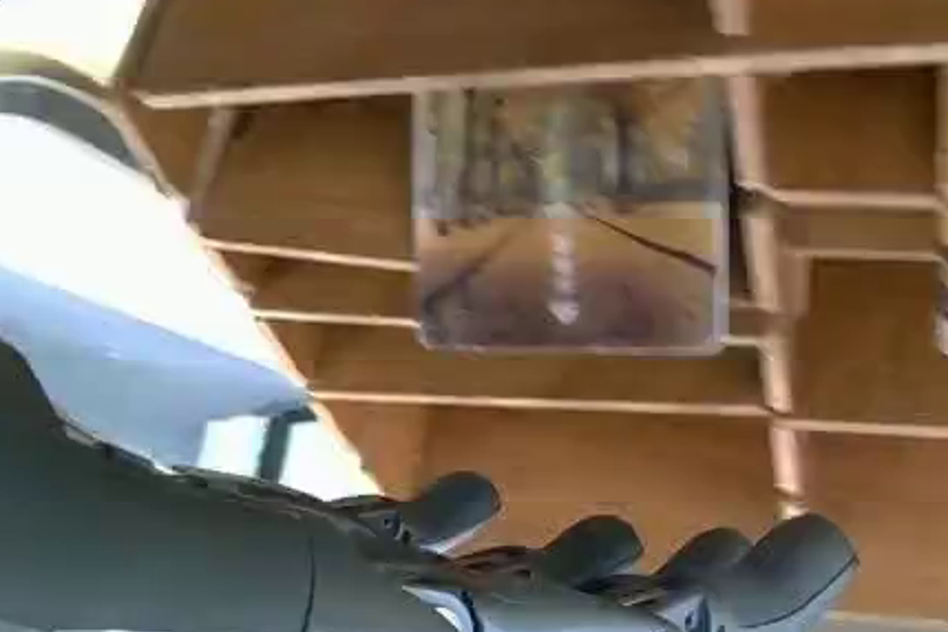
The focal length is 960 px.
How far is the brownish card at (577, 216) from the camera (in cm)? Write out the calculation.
Real size ≈ 5.7 cm
Edge pixels: (412, 216), (730, 216)
Size in pixels = 730 - 412 = 318 px
Depth = focal length · real size / size in pixels = 960 · 5.7 / 318 = 17.2 cm
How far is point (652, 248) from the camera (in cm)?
16.1
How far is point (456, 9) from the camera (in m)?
0.150
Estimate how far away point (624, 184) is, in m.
0.162
